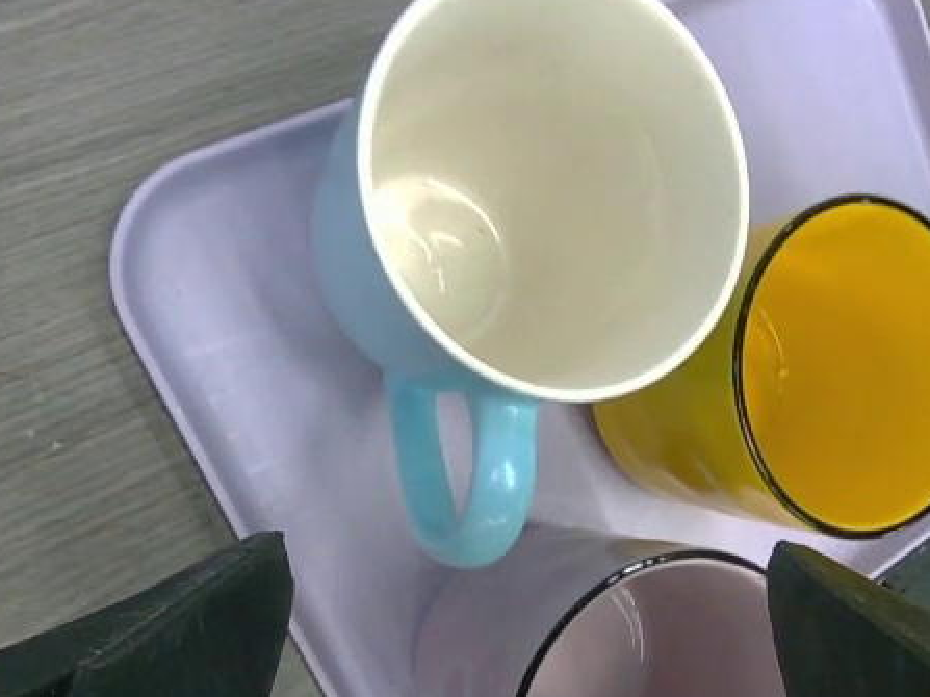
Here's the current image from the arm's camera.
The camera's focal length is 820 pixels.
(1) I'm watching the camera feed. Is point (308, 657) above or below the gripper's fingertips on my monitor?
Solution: below
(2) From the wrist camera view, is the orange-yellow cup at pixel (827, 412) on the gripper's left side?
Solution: no
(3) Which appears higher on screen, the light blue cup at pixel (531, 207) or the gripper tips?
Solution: the light blue cup at pixel (531, 207)
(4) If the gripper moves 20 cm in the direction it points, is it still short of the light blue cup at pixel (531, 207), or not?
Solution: no
